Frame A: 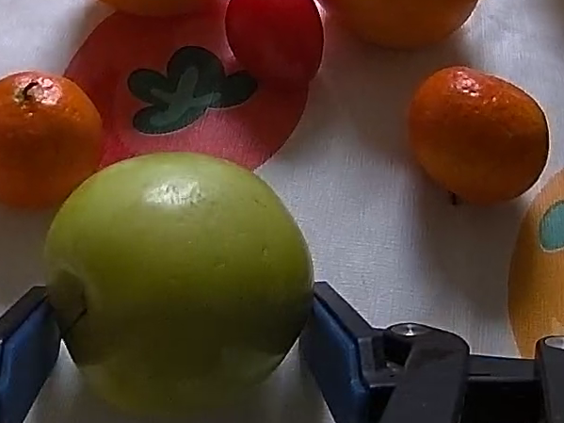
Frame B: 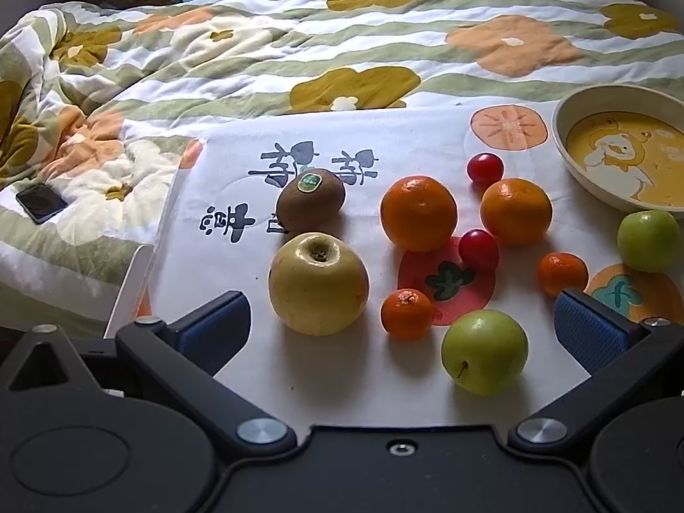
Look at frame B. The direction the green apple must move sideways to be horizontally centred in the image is left.
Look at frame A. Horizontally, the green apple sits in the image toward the left.
